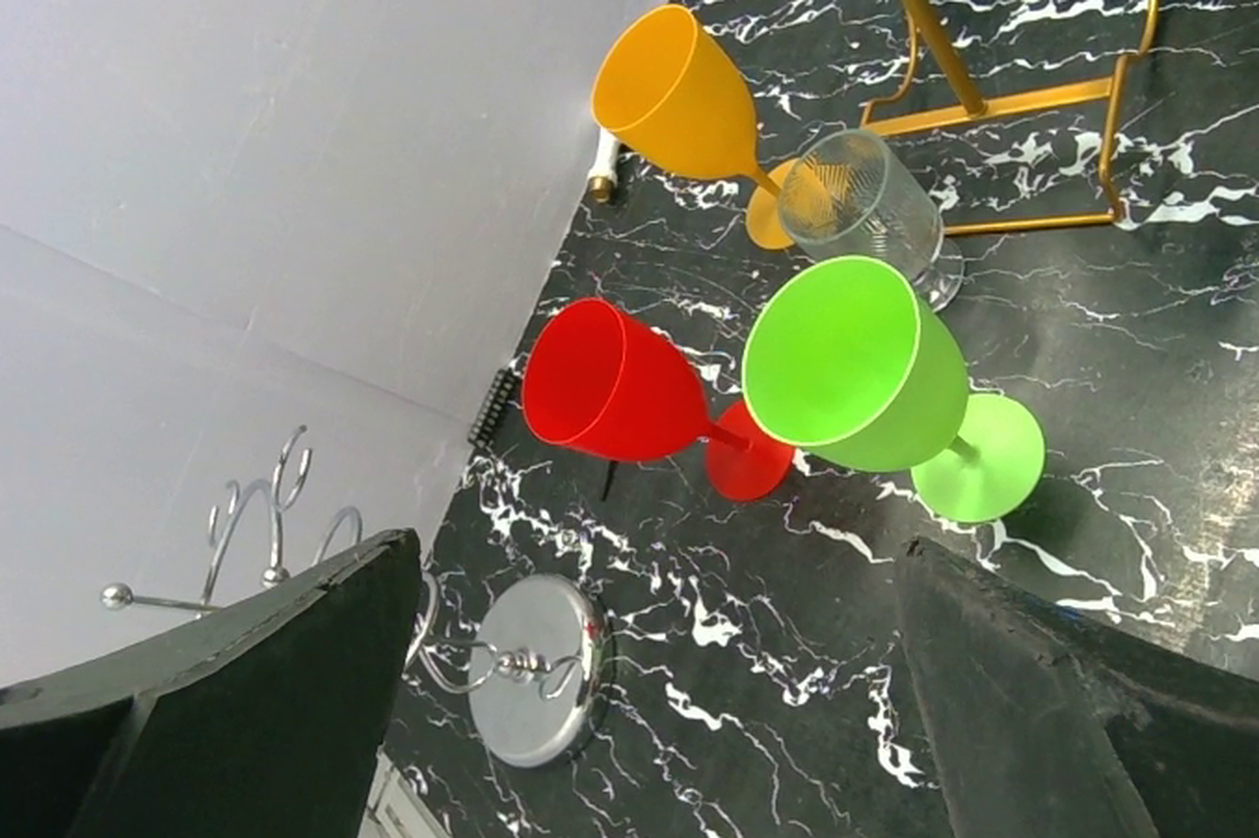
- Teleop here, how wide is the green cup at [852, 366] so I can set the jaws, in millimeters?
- Around 97 millimeters, I'd say.
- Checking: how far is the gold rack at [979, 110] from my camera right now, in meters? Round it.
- Depth: 0.45 meters.
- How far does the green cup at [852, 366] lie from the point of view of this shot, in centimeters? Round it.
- Somewhere near 38 centimeters.
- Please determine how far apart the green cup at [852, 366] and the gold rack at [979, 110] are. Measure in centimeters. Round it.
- Looks like 19 centimeters.
